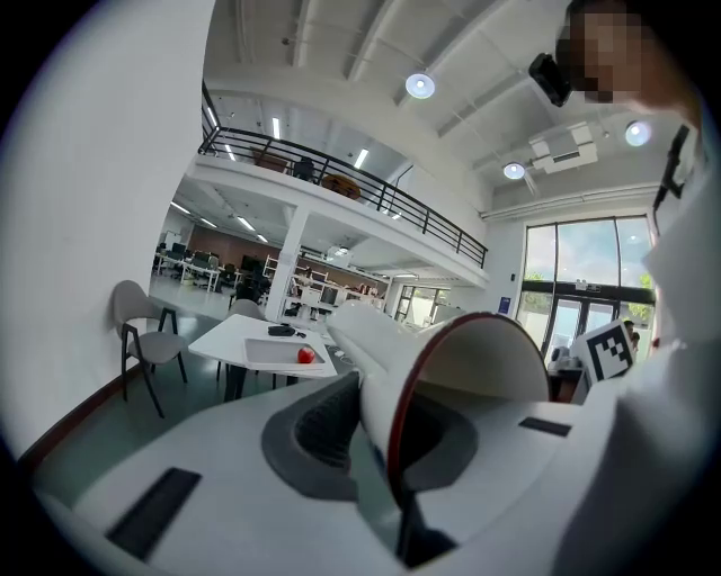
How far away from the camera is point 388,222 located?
3270 millimetres

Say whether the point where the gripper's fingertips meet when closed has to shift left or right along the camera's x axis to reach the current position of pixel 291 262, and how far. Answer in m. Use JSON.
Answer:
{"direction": "left", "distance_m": 1.224}

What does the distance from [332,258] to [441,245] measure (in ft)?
8.289

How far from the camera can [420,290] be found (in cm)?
719.5

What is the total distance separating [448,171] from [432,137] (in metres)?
1.106

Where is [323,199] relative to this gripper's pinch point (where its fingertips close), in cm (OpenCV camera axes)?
(-68.8, -171.1, 278.0)

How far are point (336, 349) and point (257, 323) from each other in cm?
218.0

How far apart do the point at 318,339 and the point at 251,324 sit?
500mm

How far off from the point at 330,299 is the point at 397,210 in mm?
5527

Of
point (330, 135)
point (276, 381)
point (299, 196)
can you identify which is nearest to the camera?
point (276, 381)

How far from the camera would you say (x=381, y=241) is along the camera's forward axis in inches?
135.75

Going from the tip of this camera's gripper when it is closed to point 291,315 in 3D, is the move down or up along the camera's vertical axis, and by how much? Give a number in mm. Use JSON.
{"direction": "down", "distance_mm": 502}

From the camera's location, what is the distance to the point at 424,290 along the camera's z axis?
6.994 meters

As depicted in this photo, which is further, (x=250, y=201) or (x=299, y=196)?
(x=250, y=201)

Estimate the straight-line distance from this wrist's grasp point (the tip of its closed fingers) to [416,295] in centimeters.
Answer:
770.0

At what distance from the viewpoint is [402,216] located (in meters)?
3.614

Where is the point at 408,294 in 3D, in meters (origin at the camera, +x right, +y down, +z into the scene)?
(2.230, 0.245, 7.766)

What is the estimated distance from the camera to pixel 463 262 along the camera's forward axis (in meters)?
4.010

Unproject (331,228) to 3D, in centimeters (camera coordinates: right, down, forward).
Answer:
(-75.7, -157.7, 426.5)

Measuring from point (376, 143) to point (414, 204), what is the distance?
2583mm

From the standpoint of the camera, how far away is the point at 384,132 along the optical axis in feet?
11.069

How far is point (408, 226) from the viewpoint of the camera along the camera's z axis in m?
3.416

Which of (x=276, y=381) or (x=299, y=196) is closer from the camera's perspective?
(x=276, y=381)

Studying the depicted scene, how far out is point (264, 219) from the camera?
464.4 centimetres

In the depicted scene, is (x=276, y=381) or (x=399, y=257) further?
(x=399, y=257)

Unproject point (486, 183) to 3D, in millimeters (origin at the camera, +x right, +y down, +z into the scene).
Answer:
(4294, -3613, 4479)

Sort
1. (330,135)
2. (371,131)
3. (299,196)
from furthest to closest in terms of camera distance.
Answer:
(330,135) > (371,131) > (299,196)
